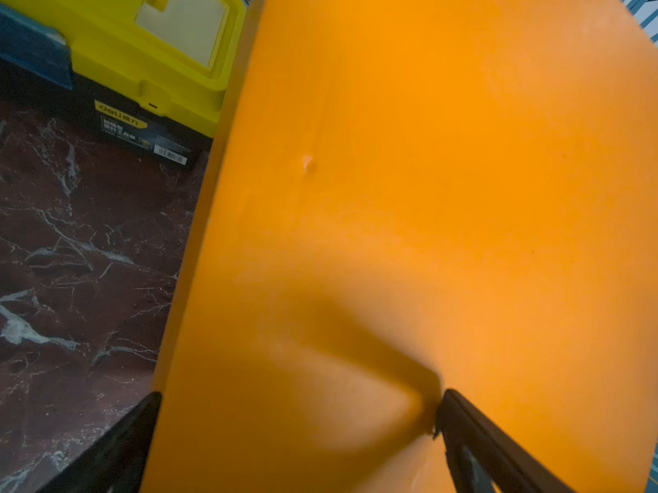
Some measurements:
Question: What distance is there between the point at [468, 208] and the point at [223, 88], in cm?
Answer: Approx. 27.6 centimetres.

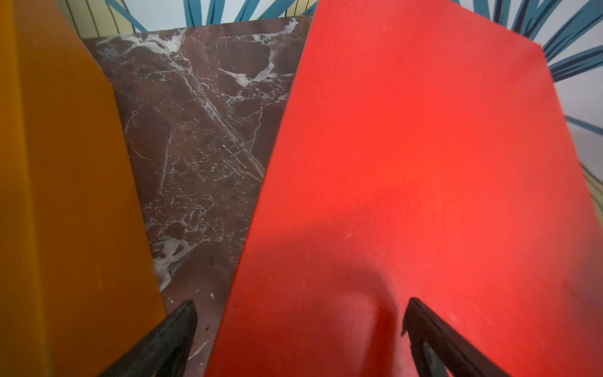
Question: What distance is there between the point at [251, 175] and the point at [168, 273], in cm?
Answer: Approx. 11.4 centimetres.

